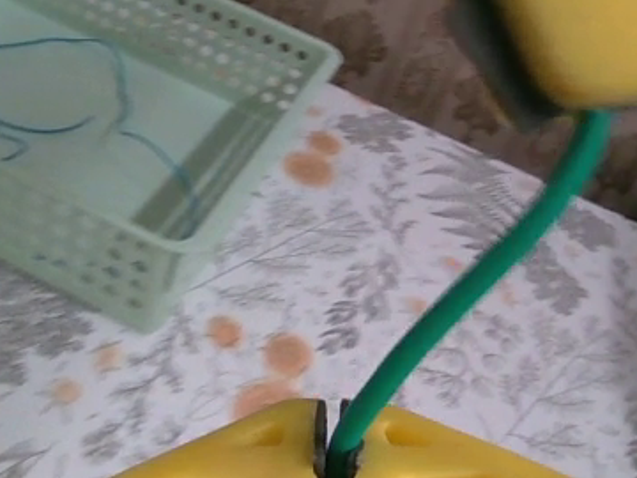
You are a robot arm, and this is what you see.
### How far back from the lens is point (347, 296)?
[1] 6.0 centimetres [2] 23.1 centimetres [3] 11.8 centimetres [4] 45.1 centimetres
4

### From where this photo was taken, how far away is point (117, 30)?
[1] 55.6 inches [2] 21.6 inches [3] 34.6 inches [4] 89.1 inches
2

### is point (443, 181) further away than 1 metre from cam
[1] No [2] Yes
1

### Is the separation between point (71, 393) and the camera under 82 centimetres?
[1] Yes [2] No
1

